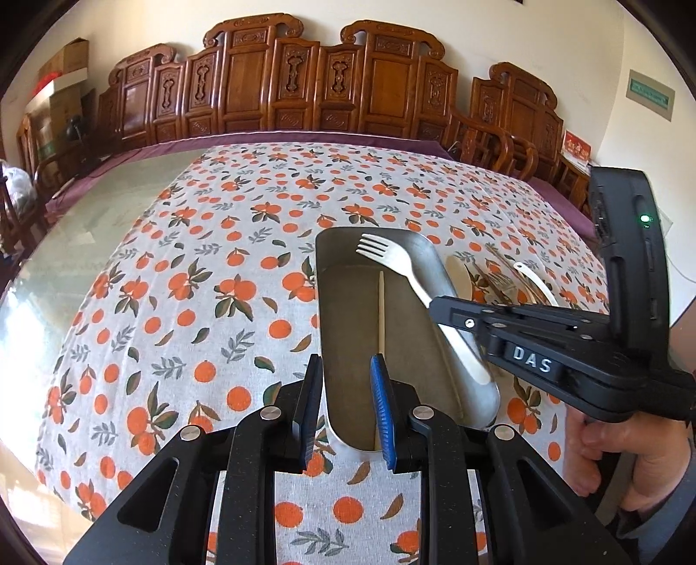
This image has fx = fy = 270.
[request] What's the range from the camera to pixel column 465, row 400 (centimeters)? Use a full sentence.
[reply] In camera coordinates, pixel column 465, row 400 has a depth of 20.6 centimeters.
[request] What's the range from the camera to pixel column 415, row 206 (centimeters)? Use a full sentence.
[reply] In camera coordinates, pixel column 415, row 206 has a depth of 42.8 centimeters.
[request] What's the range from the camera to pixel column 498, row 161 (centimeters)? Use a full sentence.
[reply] In camera coordinates, pixel column 498, row 161 has a depth of 74.4 centimeters.
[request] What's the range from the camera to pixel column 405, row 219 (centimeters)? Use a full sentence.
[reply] In camera coordinates, pixel column 405, row 219 has a depth of 39.2 centimeters.
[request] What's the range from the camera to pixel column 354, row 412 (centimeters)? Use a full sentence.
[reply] In camera coordinates, pixel column 354, row 412 has a depth of 19.7 centimeters.
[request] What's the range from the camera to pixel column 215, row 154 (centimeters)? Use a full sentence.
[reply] In camera coordinates, pixel column 215, row 154 has a depth of 53.8 centimeters.
